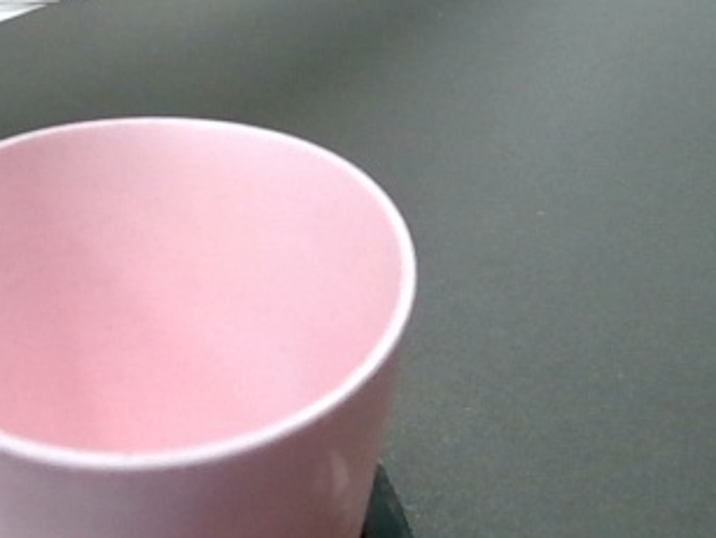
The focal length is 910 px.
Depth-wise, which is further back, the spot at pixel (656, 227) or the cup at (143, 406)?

The farther one is the spot at pixel (656, 227).

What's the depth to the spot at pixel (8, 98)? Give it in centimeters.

37.0 cm from the camera.

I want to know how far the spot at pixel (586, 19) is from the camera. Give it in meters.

0.541 m from the camera.

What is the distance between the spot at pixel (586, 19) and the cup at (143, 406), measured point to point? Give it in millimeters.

I get 452 mm.

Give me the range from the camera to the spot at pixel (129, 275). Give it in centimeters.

About 14.6 cm.

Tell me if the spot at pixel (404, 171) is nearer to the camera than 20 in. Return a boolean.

True

